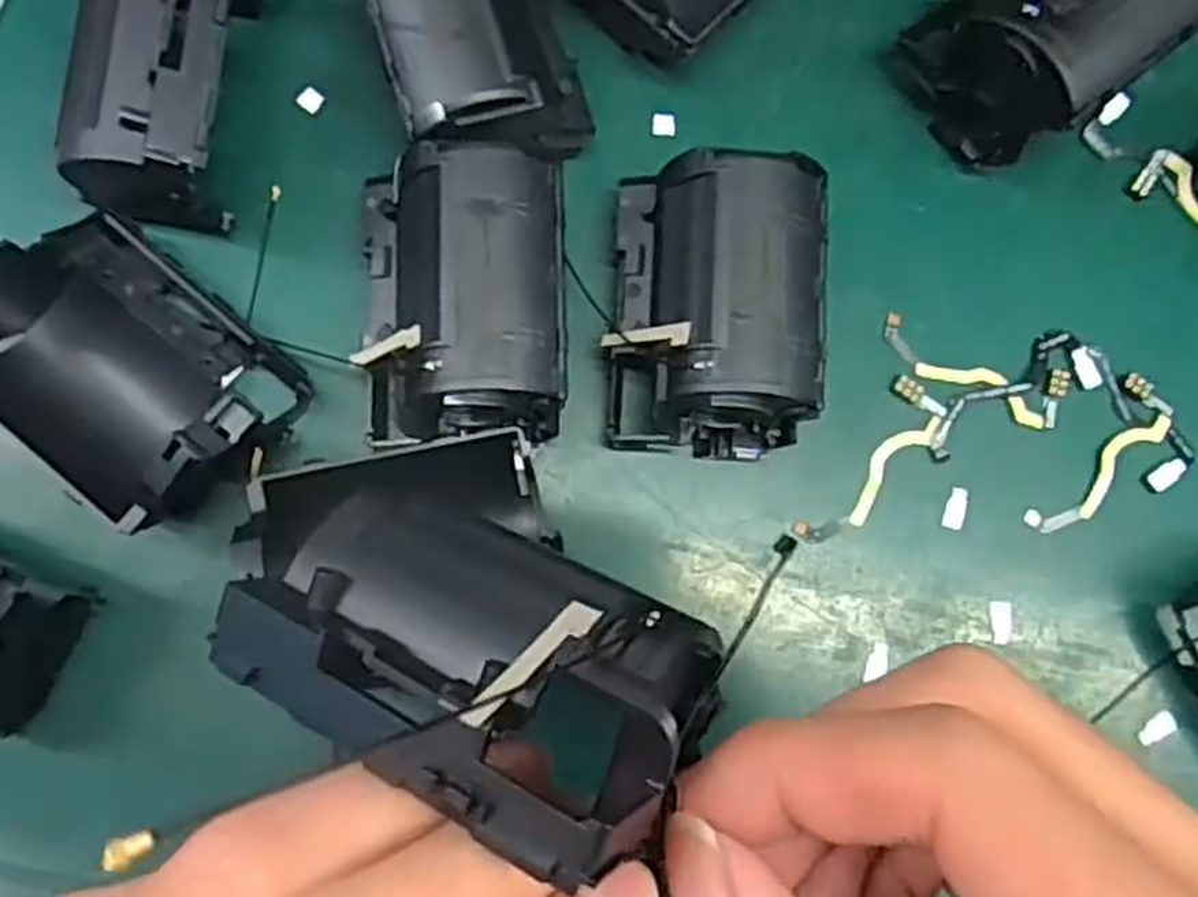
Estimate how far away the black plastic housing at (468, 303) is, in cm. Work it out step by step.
Edge pixels: (462, 142), (462, 434)
Real size ≈ 7.2 cm
Size in pixels = 434 - 142 = 292 px
Focal length ≈ 970 px
Depth = focal length * real size / size in pixels = 970 * 7.2 / 292 = 23.9 cm
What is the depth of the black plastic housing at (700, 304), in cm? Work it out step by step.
Edge pixels: (712, 148), (712, 459)
Real size ≈ 7.8 cm
Size in pixels = 459 - 148 = 311 px
Depth = focal length * real size / size in pixels = 970 * 7.8 / 311 = 24.3 cm
